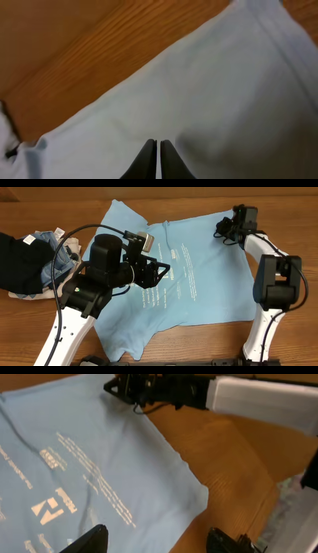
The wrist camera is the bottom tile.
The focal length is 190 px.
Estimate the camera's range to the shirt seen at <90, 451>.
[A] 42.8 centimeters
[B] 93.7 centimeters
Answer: A
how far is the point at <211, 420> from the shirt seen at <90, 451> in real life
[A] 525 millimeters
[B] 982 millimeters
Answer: A
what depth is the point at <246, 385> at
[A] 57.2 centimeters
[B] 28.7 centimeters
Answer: B
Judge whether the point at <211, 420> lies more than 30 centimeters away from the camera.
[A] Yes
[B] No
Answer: A
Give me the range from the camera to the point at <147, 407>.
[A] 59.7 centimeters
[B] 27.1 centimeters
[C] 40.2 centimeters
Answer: A
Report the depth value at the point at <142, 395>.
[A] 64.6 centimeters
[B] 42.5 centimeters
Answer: B
